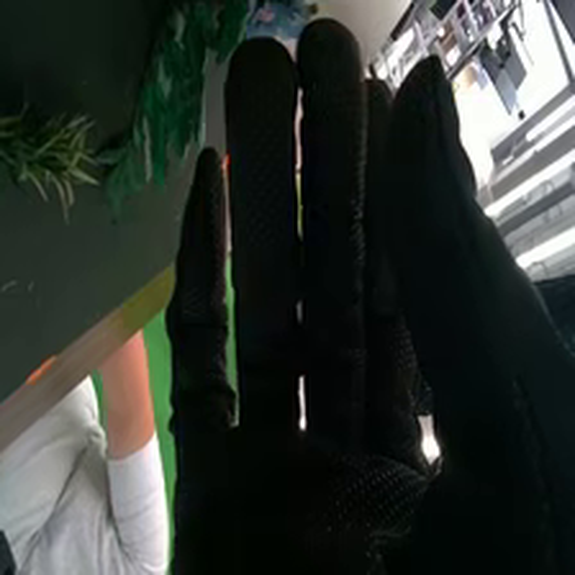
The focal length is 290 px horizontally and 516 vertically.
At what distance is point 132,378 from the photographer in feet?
1.614

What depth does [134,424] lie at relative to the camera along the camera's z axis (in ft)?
1.668

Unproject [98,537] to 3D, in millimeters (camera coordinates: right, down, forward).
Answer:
(-357, 265, 536)

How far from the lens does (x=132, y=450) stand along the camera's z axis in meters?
0.516

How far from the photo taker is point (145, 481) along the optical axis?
541mm

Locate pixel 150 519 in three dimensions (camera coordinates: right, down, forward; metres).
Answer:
(-0.272, 0.256, 0.558)

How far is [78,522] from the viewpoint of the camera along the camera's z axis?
527mm

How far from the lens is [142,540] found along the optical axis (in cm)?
55.3

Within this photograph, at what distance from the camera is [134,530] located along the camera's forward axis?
1.788 feet

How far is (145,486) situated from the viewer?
54.2cm

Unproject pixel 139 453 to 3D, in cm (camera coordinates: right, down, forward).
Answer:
(-27.4, 17.2, 52.5)

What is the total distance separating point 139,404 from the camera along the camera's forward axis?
1.672 feet
